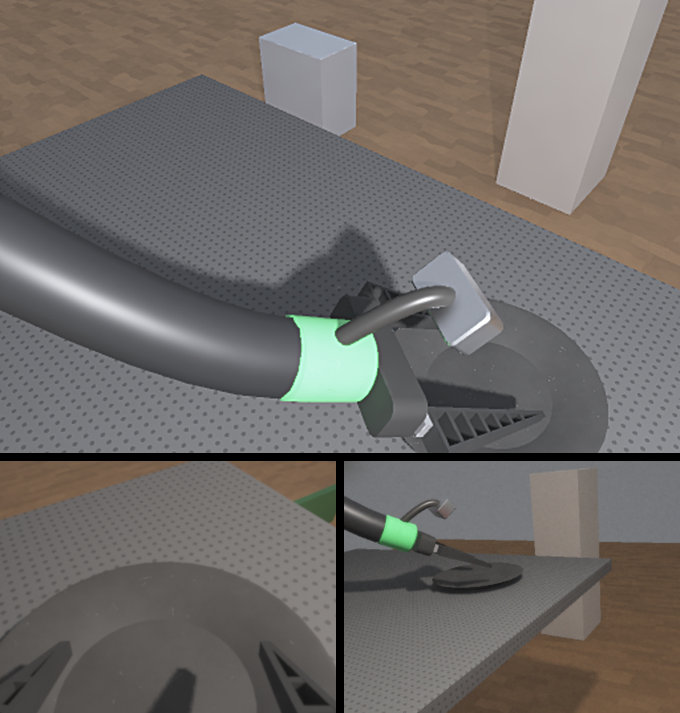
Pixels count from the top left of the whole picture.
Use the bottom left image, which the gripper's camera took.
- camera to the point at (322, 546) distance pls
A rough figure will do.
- about 23 centimeters
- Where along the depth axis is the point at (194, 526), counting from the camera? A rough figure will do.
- about 26 centimeters
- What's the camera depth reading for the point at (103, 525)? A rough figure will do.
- about 28 centimeters
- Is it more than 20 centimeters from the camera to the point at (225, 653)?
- nope
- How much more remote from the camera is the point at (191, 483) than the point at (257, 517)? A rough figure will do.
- about 5 centimeters
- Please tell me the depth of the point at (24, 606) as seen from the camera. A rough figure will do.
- about 21 centimeters
